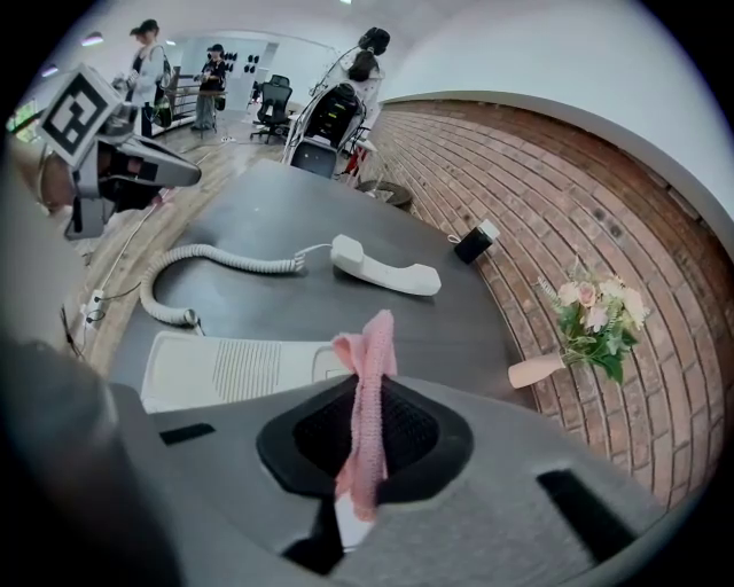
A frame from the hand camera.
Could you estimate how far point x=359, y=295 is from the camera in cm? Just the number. 25.7
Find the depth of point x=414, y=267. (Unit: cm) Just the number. 30.3
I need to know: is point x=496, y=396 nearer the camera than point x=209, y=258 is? no
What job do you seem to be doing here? Wiping down a desk telephone
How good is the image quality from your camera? The view is strongly fisheye-distorted with dark corners, and the image is somewhat soft but bright enough to make out the main objects.
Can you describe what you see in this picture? A gripper holds a pink cloth over a dark table with a pale corded telephone whose handset is off the base, beside a brick wall and a vase of flowers, with people in the background.
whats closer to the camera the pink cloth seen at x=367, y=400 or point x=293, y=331 pink cloth seen at x=367, y=400
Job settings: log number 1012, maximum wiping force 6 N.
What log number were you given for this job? The log number is 1012.
